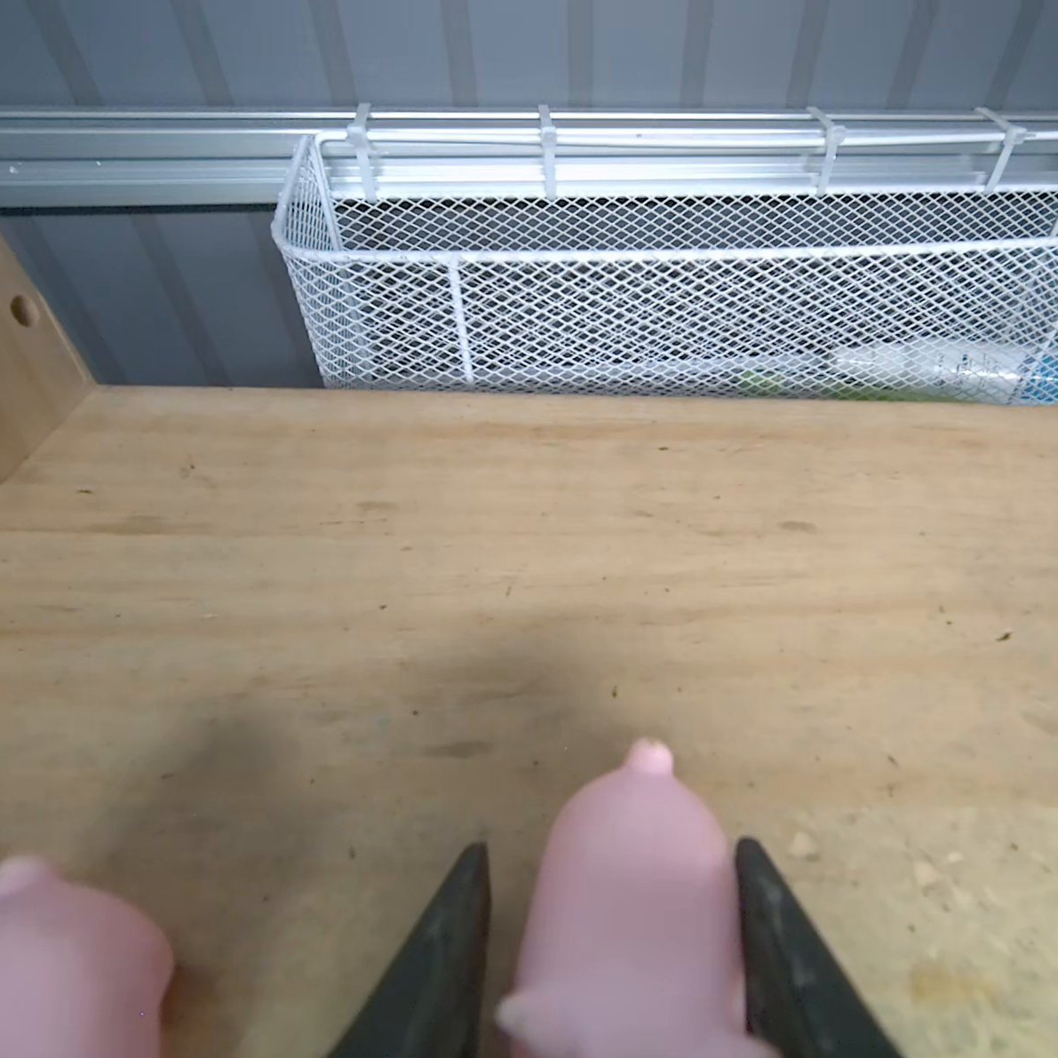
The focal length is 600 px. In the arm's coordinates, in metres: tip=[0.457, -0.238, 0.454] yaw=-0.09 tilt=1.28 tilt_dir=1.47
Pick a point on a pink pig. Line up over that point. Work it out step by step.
Pink pig: pixel (628, 990)
Going straight down, the gripper lands at: (603, 879)
Error right in the picture ≈ 0.003 m
Error up in the picture ≈ -0.017 m
Picture right, in the arm's axes = (cos(yaw), sin(yaw)) = (cos(-0.09), sin(-0.09)) = (0.996, -0.090)
Picture up, in the arm's axes = (-sin(yaw), cos(yaw)) = (0.090, 0.996)
Move = error right × picture right + error up × picture up = 0.003 × (0.996, -0.090) + (-0.017) × (0.090, 0.996) = (0.001, -0.017) m
Goal = tip + move = (0.457, -0.238) + (0.001, -0.017) = (0.458, -0.255) m
Distance to move = √(0.001² + (-0.017)²) = 0.017 m
Lined up already (within 0.02 m)? 0.017 < 0.02, so yes
